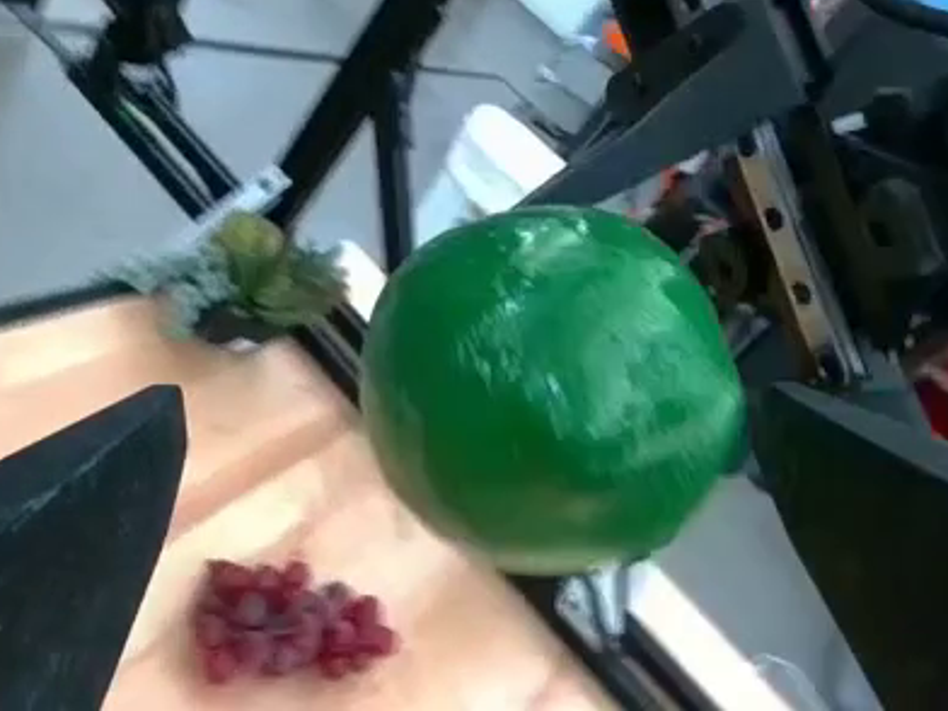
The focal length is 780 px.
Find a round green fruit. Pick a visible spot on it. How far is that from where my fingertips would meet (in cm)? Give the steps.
Where the fingertips would meet: at (468, 414), depth ≈ 10.9 cm
Round green fruit: at (552, 395), depth ≈ 11.8 cm
Ahead = object depth - fingertip depth = 11.8 - 10.9 = 0.9 cm
Right of the fingertips ≈ 1.4 cm
Down from the fingertips ≈ -0.1 cm
Distance = sqrt(ahead^2 + right^2 + down^2) = sqrt(0.9^2 + 1.4^2 + (-0.1)^2) = 1.7 cm
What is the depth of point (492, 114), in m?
2.374
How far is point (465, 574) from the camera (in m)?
0.601
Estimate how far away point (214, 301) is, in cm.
58.1
